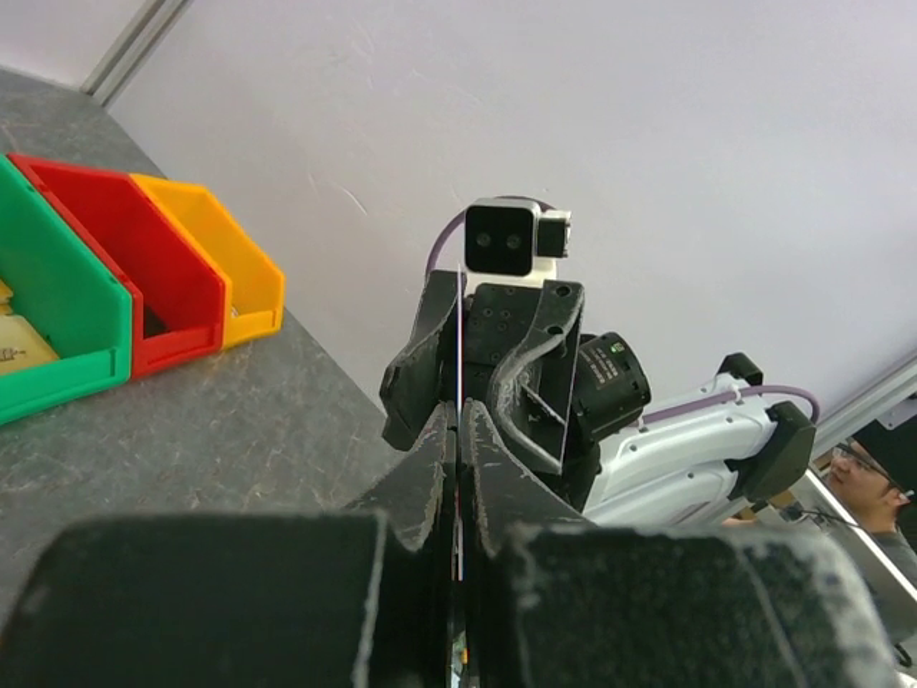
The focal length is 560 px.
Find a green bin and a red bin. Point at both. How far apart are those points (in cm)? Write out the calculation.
Green bin: pixel (68, 294), depth ~ 40.6 cm
Red bin: pixel (176, 290), depth ~ 52.9 cm
Offset across the image ~ 2.3 cm
Depth offset = 52.9 - 40.6 = 12.3 cm
Distance = sqrt(offset across the image**2 + depth offset**2) = sqrt(2.3**2 + 12.3**2) = 12.5 cm
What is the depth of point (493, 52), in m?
0.72
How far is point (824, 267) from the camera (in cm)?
70.2
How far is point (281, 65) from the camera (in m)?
0.76
